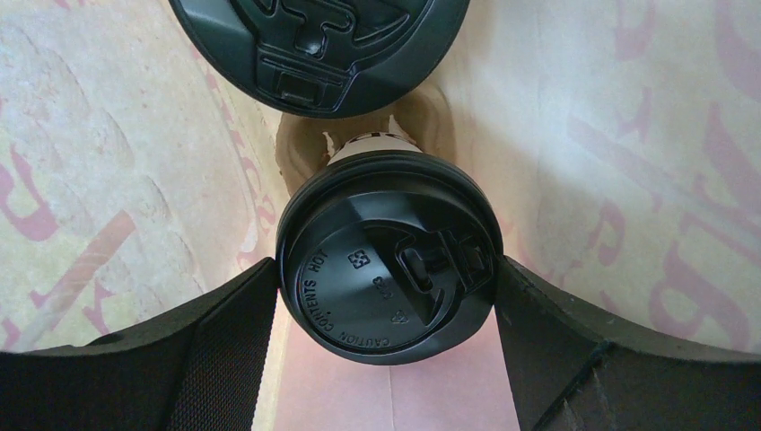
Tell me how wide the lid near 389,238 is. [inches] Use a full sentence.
Edge to edge, the lid near 389,238 spans 2.9 in.
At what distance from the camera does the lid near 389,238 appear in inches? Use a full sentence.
The camera depth at the lid near 389,238 is 4.9 in.
